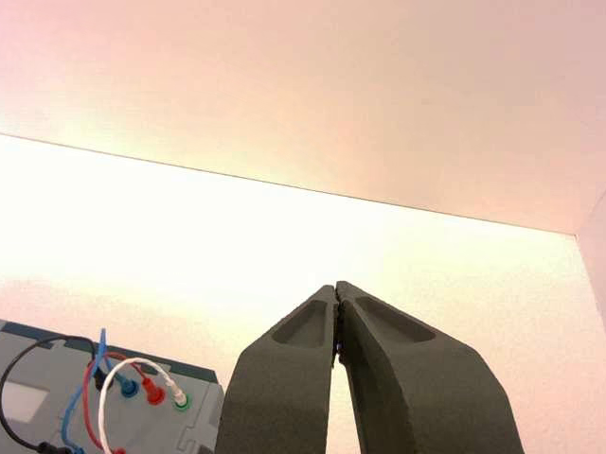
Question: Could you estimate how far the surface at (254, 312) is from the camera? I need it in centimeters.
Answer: roughly 47 centimeters

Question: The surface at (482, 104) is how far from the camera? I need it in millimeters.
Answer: roughly 476 millimeters

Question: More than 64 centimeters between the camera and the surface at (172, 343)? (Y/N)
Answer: N

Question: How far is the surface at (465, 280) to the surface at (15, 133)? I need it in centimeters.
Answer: roughly 76 centimeters

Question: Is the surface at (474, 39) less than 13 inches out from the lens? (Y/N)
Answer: N

